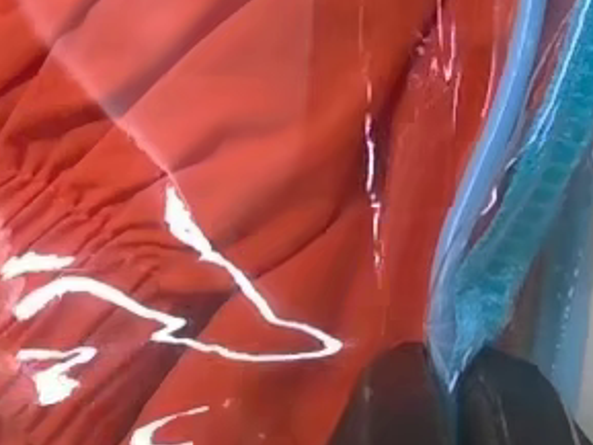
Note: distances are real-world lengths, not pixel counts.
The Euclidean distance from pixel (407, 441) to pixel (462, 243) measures 3 centimeters.
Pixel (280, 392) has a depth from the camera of 11 centimeters.
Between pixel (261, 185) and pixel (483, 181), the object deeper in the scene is pixel (261, 185).
